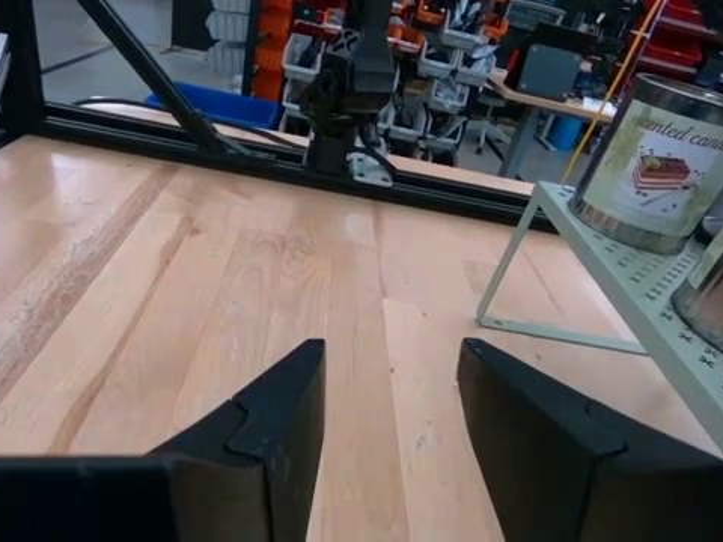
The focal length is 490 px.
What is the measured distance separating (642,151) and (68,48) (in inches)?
160.96

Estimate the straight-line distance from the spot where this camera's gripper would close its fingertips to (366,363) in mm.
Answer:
254

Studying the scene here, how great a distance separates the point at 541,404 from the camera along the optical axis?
2.84 inches

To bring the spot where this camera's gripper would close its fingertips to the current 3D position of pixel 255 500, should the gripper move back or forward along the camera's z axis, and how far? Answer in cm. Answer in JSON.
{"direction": "back", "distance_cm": 5.6}

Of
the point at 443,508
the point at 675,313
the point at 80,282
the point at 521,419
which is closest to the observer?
the point at 521,419

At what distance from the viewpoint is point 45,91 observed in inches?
107.44

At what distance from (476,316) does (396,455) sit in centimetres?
18.1

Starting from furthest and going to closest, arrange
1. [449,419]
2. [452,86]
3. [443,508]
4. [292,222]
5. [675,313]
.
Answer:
[452,86]
[292,222]
[449,419]
[443,508]
[675,313]

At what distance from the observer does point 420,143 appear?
218.6 centimetres

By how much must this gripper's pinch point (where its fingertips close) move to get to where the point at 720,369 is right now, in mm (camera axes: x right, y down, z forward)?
(141, 21, 93)

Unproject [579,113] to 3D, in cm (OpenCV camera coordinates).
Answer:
(87.4, -63.4, 197.5)

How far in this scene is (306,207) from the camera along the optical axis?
0.554 m

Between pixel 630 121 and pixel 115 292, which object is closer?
pixel 630 121

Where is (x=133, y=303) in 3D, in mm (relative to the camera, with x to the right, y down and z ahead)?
(-172, 24, 356)

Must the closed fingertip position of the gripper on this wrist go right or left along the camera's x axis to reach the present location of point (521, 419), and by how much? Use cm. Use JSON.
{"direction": "right", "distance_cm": 1.8}

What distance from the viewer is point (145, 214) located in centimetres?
46.4

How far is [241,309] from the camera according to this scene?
0.379 m

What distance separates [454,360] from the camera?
38.4 cm

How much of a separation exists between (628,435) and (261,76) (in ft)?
8.380

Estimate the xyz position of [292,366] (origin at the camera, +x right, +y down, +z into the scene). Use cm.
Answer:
(-1.3, 1.7, 8.8)

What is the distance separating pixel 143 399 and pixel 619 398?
354 mm

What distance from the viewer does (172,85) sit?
537 millimetres

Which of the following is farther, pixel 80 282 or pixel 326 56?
pixel 326 56

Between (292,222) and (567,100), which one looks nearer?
(292,222)

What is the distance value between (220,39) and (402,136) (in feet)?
3.821

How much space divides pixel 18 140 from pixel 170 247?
0.282 meters

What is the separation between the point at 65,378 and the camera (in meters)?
0.286
